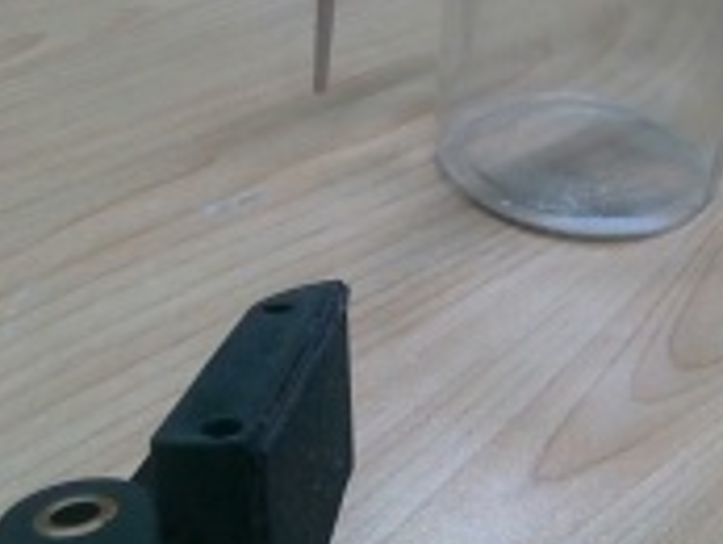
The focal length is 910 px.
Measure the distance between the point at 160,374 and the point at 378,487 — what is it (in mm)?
51

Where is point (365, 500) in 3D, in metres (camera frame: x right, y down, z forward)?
(0.001, 0.040, 0.160)

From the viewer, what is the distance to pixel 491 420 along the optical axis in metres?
0.175

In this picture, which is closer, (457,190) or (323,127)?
(457,190)

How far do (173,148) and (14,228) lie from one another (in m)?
0.047

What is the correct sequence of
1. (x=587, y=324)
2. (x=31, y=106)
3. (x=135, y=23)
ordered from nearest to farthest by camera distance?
(x=587, y=324) < (x=31, y=106) < (x=135, y=23)

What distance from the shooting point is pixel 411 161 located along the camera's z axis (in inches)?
9.80

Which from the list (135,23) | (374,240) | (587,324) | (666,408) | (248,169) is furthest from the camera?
(135,23)

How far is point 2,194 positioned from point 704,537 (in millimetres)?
180

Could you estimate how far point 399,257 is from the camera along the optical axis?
216 millimetres

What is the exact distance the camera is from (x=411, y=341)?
0.192 metres

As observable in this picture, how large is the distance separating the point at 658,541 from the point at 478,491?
0.108ft

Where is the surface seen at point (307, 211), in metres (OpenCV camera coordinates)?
(-0.013, -0.015, 0.230)

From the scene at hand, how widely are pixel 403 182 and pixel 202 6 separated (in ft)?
0.413

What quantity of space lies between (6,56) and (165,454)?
249 millimetres

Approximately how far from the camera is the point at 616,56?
0.192m

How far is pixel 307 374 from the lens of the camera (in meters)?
0.084

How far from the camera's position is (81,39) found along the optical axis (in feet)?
0.986

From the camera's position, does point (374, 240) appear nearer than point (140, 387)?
No

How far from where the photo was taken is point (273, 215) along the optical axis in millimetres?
228

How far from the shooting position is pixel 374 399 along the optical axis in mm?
180

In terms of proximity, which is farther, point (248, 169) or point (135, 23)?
point (135, 23)

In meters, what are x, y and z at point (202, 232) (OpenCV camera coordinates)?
(-0.037, -0.009, 0.223)
